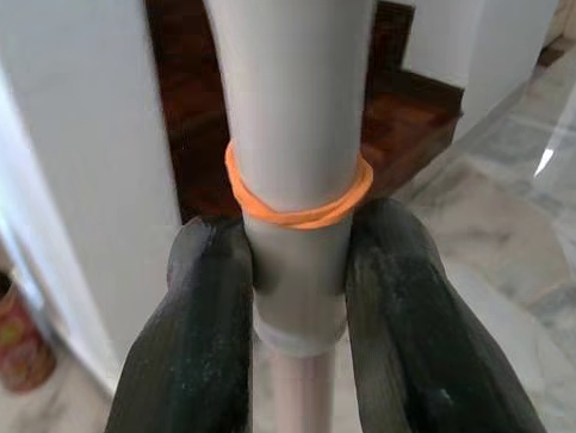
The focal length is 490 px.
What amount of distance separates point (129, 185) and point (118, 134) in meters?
0.067

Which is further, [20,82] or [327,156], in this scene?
[20,82]

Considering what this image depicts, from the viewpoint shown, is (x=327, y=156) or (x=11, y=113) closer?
(x=327, y=156)

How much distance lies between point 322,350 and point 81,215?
1.547 feet

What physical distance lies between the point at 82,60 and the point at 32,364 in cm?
64.0

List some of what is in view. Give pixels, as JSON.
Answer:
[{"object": "orange band", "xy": [297, 217]}]

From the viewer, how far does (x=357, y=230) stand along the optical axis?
89mm

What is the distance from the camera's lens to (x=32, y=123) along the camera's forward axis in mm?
435

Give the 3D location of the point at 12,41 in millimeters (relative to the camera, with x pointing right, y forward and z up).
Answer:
(-231, 392, 147)

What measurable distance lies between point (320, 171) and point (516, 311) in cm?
105.7

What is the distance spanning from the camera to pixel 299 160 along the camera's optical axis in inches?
2.74

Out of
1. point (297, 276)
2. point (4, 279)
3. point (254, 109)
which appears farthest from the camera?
point (4, 279)

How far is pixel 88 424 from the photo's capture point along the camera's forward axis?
2.749ft

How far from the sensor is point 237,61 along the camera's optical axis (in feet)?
0.208

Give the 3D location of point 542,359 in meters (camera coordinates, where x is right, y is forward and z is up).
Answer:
(0.470, 0.931, -0.265)

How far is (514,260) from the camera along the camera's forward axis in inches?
43.63

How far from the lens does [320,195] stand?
75mm

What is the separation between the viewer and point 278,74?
0.203ft
